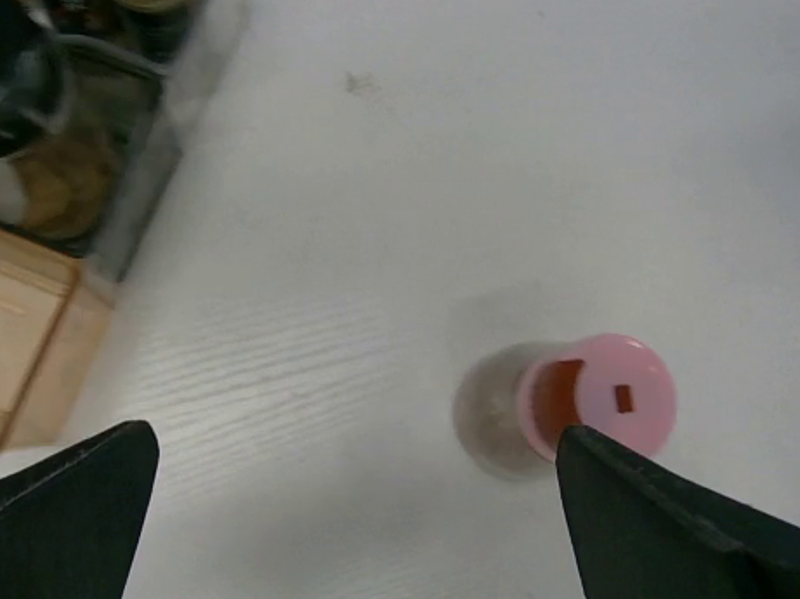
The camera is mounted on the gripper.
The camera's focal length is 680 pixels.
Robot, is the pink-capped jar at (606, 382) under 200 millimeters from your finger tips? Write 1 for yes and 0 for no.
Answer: 1
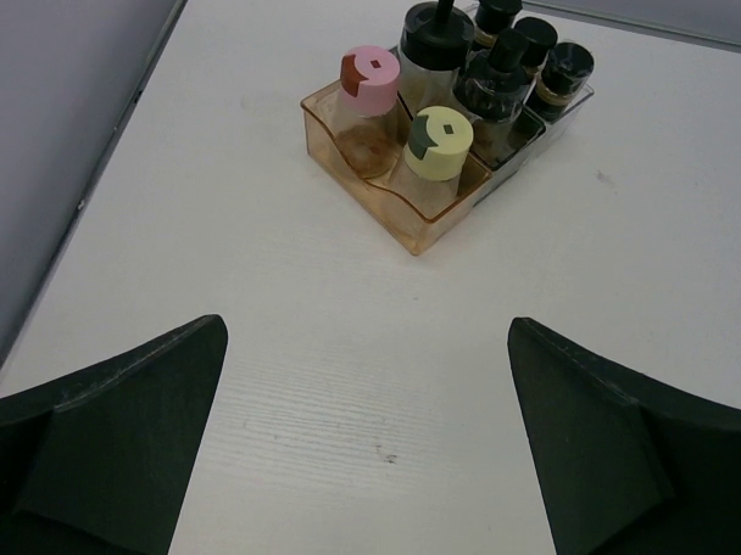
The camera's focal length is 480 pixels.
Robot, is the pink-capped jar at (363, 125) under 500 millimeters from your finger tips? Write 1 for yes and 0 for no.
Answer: 1
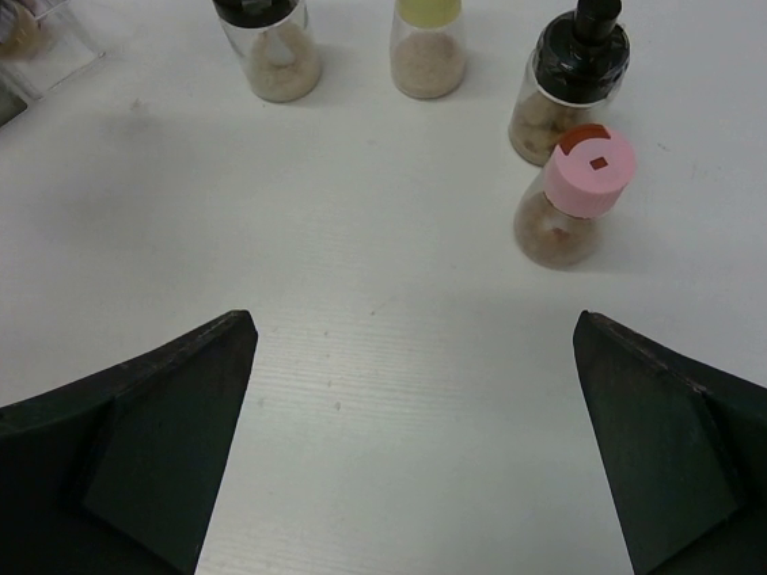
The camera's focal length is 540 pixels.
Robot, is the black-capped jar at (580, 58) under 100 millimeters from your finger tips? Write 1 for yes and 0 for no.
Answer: 0
